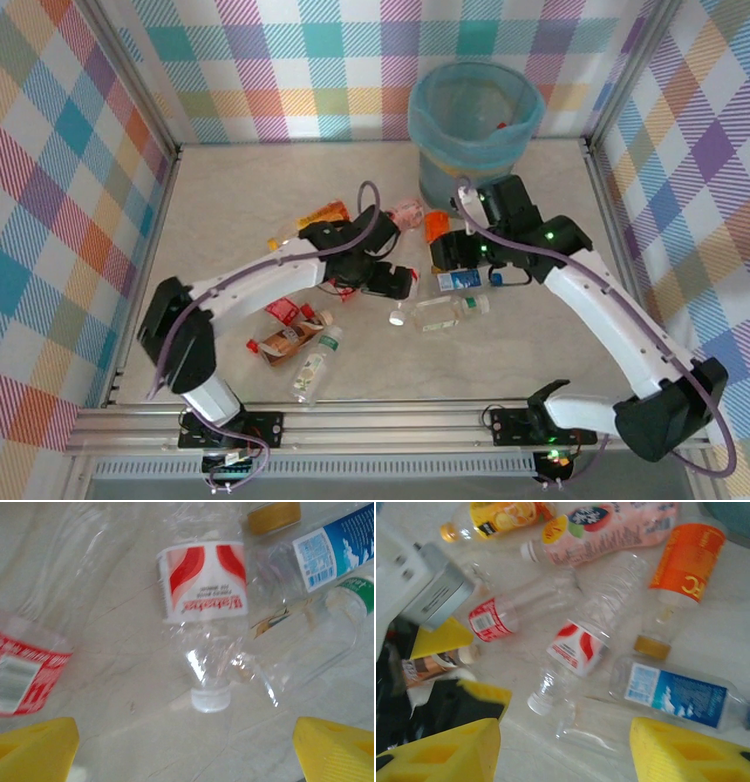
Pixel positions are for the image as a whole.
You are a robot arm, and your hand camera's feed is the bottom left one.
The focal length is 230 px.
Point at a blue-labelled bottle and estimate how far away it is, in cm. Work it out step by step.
Position in the image: (334, 552)
Endpoints: (300, 523), (329, 587)
Apparent size = √((329 - 300)² + (587 - 523)²) = 70 px
Physical size ≈ 5.6 cm
Depth = focal length · physical size / apparent size = 230 · 5.6 / 70 = 18.4 cm
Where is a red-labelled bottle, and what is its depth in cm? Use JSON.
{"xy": [26, 671], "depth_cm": 13.2}
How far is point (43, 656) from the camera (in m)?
0.136
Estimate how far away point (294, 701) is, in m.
0.249
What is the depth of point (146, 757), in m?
0.219
